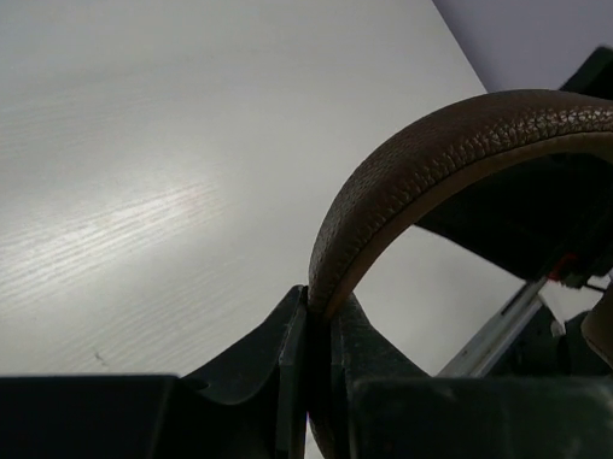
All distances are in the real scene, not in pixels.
From pixel x=298, y=342 to pixel x=295, y=227 it is 36.5 cm.
The range from the camera to pixel x=44, y=146 is 37.2 cm.
Of pixel x=91, y=215 and pixel x=295, y=227, the more distant from the viewpoint is pixel x=295, y=227.
The range from the camera to pixel x=397, y=311 is 48.7 cm.
Between pixel x=298, y=342 and pixel x=552, y=249, the object deeper in the scene is pixel x=552, y=249.
In the real scene, pixel x=397, y=311 and pixel x=460, y=115 are separated by 39.5 cm, point to point.
